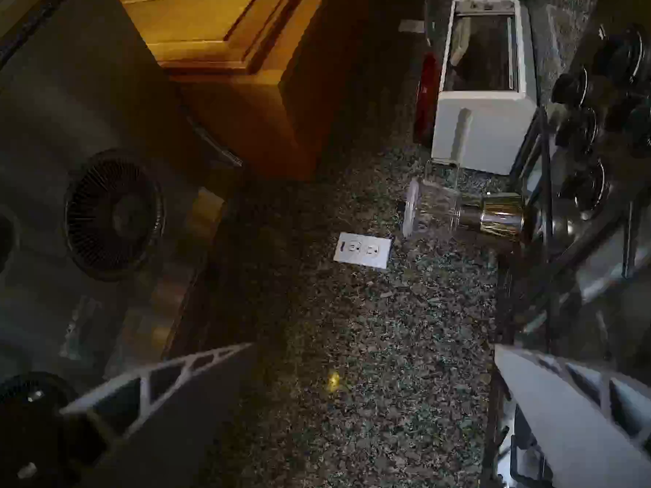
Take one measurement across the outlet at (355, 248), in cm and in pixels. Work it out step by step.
Real size ~ 11.3 cm
Edges: (336, 245), (388, 254)
Apparent size = sqrt((388 - 336)**2 + (254 - 245)**2) = 53 px
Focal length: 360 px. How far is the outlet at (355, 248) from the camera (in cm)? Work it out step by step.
Distance from the camera = focal length * real size / apparent size = 360 * 11.3 / 53 = 76.8 cm
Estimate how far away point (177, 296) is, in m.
0.669
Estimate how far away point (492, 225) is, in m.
0.550
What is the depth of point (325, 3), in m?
0.722
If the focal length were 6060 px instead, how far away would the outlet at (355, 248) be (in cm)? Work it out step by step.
Distance from the camera = focal length * real size / apparent size = 6060 * 11.3 / 53 = 1292.0 cm
